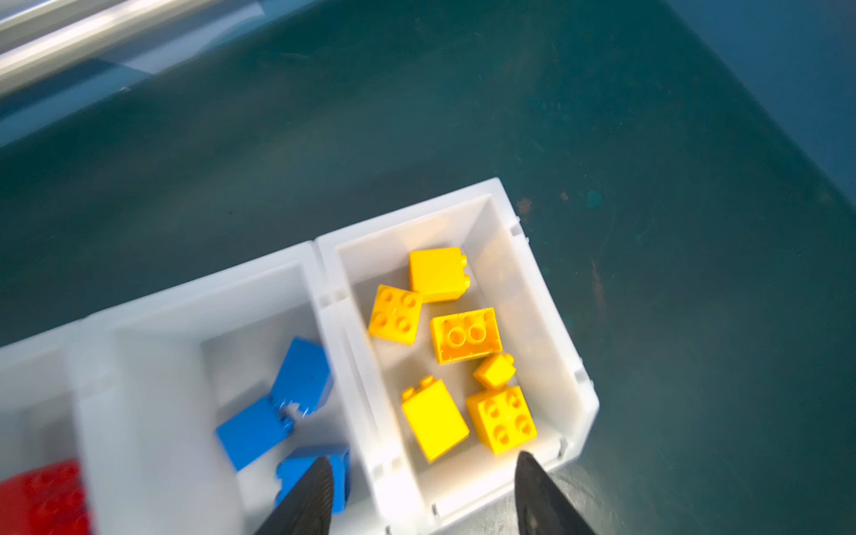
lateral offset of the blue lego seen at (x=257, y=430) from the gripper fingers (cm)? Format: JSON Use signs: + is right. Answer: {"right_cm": -11.1}
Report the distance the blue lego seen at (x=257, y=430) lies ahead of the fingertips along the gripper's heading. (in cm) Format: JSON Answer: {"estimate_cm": 7.3}
